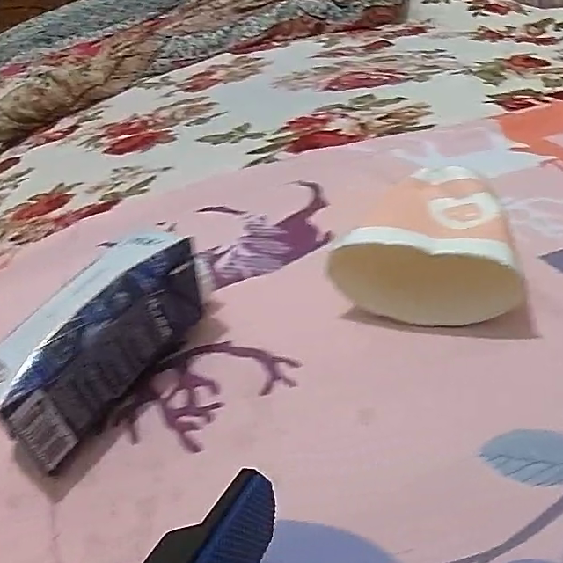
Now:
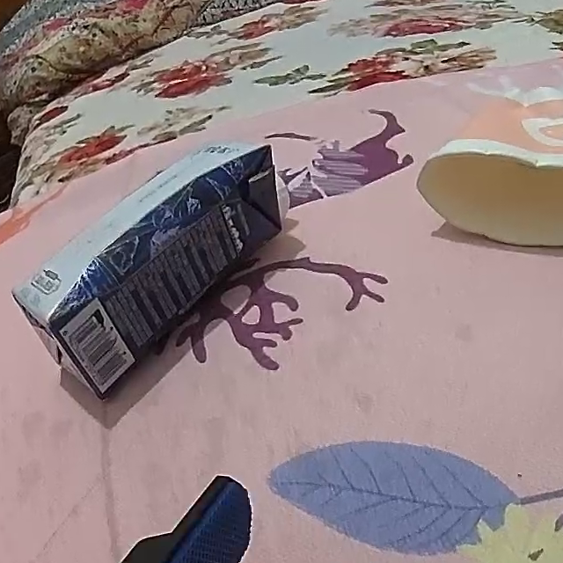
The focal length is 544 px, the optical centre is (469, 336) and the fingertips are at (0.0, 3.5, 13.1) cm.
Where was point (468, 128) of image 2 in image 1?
[376, 212]
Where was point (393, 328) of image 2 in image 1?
[302, 412]
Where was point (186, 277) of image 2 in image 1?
[119, 365]
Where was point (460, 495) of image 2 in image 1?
out of view
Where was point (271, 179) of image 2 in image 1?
[192, 269]
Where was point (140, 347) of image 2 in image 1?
[81, 428]
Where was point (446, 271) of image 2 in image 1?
[352, 355]
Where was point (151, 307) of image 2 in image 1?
[89, 393]
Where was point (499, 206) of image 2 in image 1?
[402, 290]
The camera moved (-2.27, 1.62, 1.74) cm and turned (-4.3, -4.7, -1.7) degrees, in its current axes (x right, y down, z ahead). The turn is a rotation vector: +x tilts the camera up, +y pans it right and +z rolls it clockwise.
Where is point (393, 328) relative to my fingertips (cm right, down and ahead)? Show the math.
Same point in image 1: (302, 412)
Lens distortion: too large to triangulate
Depth by eye: about 20.4 cm
Right of the camera = (x - centre x) * depth / focal length = (393 - 469) * 20.4 / 544 = -2.8 cm
Down from the camera = (y - centre y) * depth / focal length = (328 - 336) * 20.4 / 544 = -0.3 cm
Offset = (right, down, depth) - fingertips = (-2.8, -0.3, 20.4) - (0.0, 3.5, 13.1) = (-2.8, -3.8, 7.3) cm
Is that point where the fingertips would close? no
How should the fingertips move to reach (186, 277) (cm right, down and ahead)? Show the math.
Same point in image 1: (119, 365)
Lens distortion: too large to triangulate
Depth by eye: about 19.7 cm
Right of the camera: about -11.4 cm
Down from the camera: about -2.4 cm
Offset = (right, down, depth) - fingertips = (-11.4, -2.4, 19.7) - (0.0, 3.5, 13.1) = (-11.4, -5.9, 6.6) cm
Is that point where the fingertips would close? no
